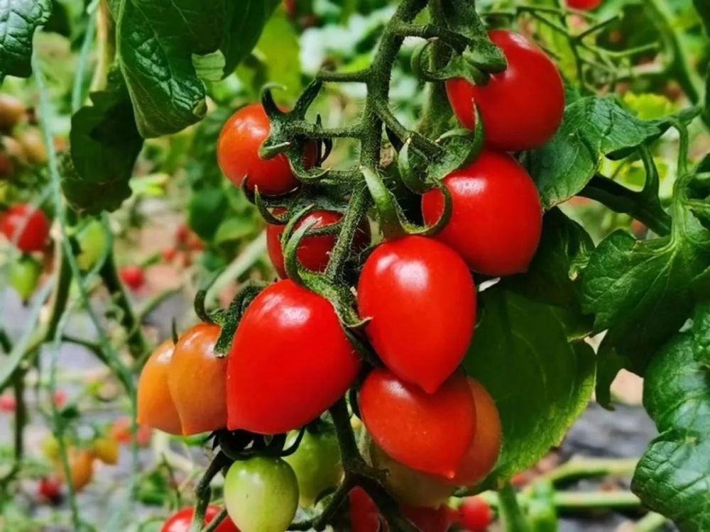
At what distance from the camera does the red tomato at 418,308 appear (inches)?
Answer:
approx. 13.5 inches
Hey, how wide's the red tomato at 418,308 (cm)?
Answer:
approx. 2.9 centimetres
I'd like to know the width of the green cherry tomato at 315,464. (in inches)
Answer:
approx. 0.9 inches
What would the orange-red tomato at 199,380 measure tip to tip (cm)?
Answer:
approx. 3.0 centimetres
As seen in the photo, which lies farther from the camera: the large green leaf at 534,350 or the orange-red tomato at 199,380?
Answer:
the large green leaf
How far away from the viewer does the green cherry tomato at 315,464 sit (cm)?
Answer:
approx. 42.8 centimetres
